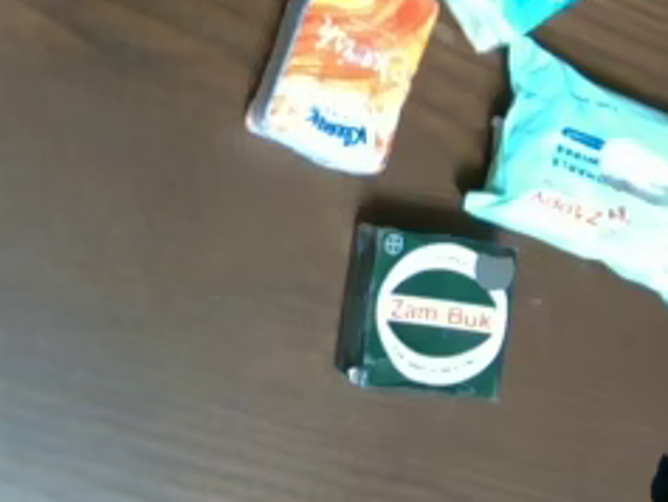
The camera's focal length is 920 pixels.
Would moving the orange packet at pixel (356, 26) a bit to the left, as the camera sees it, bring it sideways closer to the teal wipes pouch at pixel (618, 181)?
no
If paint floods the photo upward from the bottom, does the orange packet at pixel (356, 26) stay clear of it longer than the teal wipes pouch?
yes
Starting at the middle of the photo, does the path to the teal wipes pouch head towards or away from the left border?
away from
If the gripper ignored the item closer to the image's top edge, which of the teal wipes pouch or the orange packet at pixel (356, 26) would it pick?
the teal wipes pouch
